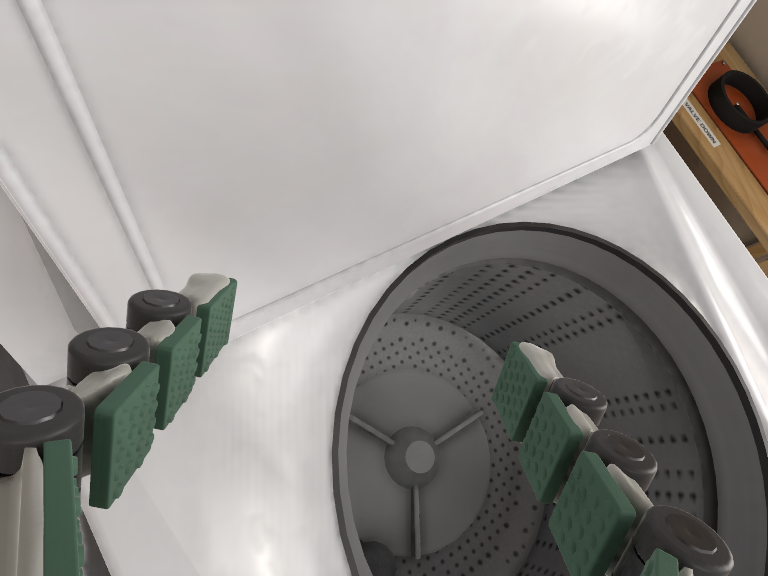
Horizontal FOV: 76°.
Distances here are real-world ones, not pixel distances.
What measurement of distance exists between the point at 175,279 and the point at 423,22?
7.33 inches

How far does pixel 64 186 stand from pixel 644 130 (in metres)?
0.524

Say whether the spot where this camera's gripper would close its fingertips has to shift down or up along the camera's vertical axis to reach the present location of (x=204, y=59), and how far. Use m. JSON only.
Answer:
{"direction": "up", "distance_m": 0.109}

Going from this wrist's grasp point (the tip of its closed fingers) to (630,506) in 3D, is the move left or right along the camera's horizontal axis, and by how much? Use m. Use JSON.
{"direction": "right", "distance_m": 0.052}

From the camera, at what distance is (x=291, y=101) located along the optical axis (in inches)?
8.95

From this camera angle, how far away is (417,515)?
30.69 inches

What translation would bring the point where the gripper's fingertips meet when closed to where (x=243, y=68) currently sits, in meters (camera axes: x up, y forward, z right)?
(0.111, 0.053, -0.053)

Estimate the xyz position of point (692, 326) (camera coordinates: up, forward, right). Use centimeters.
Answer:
(-4.1, 52.7, 33.1)

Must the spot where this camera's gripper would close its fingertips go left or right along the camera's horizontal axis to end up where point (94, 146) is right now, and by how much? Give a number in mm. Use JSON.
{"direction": "left", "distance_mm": 106}

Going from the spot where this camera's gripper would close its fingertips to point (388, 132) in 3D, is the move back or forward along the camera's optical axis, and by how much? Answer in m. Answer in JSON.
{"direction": "forward", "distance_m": 0.135}

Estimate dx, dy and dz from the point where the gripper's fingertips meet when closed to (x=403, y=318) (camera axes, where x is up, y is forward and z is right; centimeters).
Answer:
(-3.4, 73.8, 3.9)

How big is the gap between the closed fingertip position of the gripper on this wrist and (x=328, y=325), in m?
0.255

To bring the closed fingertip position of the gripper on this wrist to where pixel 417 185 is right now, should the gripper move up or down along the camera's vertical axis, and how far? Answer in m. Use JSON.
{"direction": "up", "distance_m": 0.093}

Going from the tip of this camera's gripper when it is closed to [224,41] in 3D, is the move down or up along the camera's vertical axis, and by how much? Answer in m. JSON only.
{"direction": "up", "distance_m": 0.116}

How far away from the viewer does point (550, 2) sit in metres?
0.278

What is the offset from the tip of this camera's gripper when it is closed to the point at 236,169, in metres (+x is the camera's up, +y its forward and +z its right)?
(0.079, 0.091, -0.068)

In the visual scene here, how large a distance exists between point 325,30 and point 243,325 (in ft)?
0.687

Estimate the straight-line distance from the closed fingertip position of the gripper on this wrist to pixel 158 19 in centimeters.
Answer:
13.7

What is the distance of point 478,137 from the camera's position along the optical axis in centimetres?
34.1

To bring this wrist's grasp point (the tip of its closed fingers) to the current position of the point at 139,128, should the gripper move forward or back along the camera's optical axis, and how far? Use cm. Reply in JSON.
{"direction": "forward", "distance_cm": 4.7}
